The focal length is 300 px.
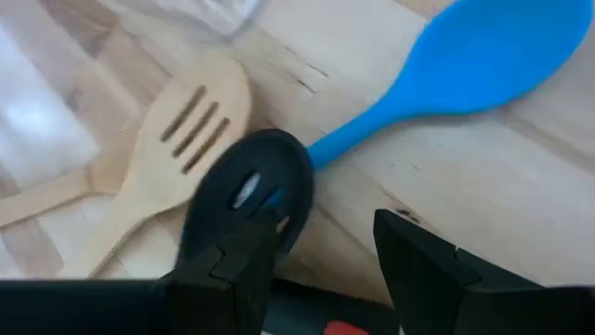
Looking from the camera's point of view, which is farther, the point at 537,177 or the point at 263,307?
the point at 537,177

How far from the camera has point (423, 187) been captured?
12.9 cm

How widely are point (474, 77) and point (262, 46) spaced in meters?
0.105

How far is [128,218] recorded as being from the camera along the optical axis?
18.5 centimetres

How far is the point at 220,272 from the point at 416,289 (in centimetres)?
4.8

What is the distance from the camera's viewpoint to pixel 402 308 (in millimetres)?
83

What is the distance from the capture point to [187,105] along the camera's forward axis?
16.4 centimetres

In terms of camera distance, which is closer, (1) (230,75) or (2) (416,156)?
(2) (416,156)

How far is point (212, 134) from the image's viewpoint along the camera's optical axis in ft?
0.510

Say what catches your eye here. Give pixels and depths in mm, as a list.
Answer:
- slotted black spoon [244, 201]: 136 mm
- blue spoon [469, 64]: 111 mm

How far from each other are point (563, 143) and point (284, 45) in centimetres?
12.9

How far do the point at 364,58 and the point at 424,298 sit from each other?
0.109 m

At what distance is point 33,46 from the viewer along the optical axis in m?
0.257

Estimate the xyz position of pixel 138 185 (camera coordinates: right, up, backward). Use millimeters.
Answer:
(-94, -10, -176)

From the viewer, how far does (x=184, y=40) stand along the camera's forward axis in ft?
0.616

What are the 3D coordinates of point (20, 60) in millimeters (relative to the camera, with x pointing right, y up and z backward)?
(-244, 95, -264)

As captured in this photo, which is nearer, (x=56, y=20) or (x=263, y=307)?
(x=263, y=307)

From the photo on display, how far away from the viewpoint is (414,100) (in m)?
0.119
